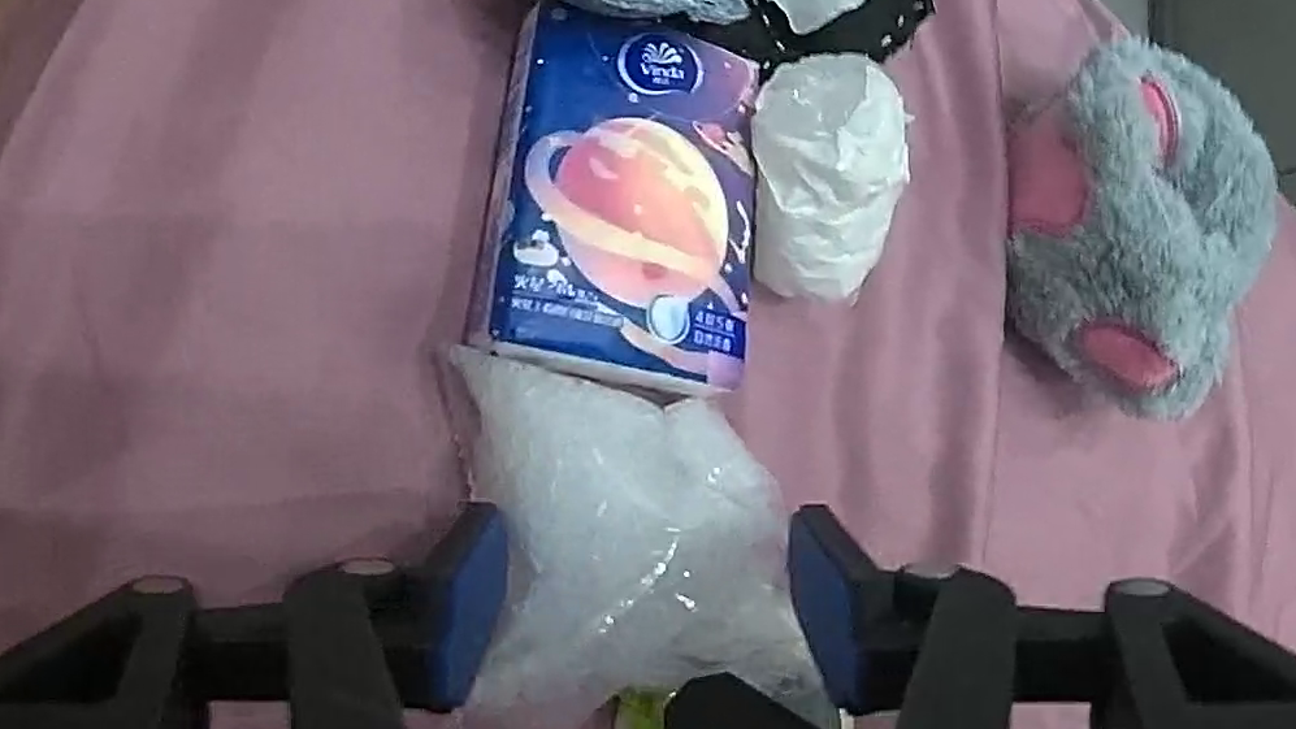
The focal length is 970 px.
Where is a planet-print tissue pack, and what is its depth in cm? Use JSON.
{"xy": [623, 200], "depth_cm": 17.6}
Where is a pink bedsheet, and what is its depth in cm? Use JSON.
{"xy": [211, 289], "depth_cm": 15.3}
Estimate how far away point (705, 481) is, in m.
0.165
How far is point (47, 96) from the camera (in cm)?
14.3
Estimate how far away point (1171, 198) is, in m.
0.217
